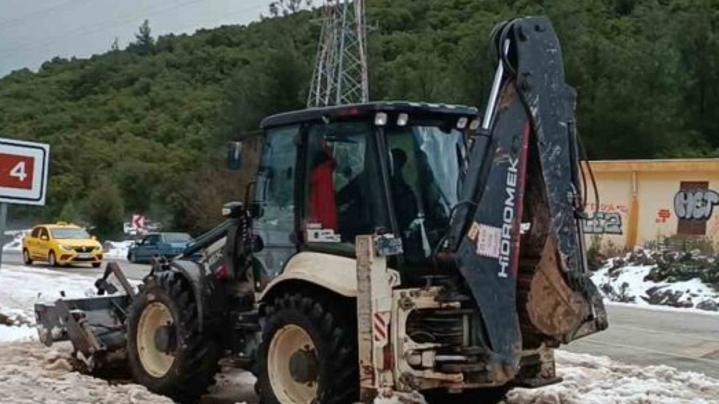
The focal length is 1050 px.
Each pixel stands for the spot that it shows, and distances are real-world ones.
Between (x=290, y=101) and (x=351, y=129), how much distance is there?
41156mm

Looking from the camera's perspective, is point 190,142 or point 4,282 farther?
point 190,142

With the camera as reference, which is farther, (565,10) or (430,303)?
(565,10)

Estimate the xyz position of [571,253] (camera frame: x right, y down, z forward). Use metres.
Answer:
(1.63, 0.40, 8.08)

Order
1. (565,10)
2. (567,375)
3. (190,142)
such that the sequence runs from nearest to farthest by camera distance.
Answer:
(567,375)
(565,10)
(190,142)

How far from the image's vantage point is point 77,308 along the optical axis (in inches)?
434

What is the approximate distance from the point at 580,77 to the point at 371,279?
37840 mm

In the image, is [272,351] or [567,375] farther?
[567,375]

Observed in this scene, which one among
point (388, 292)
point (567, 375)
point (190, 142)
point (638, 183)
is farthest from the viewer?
point (190, 142)

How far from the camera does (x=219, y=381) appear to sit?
1078 cm

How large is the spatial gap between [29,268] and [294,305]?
26.4 m

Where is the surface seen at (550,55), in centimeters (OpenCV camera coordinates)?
(148, -113, 818)

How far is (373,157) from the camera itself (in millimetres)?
8133

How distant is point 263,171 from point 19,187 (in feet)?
16.1

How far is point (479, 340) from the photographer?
7.72 metres

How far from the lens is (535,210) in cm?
806

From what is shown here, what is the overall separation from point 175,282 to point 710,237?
28630 mm

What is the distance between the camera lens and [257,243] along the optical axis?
9.22 m

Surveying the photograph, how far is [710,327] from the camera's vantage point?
2021cm

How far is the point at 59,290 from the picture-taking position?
22336 mm

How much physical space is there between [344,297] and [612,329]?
1233 centimetres

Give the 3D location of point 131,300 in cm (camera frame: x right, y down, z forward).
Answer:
(-237, 102, 1095)

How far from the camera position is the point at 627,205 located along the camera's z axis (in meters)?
37.4
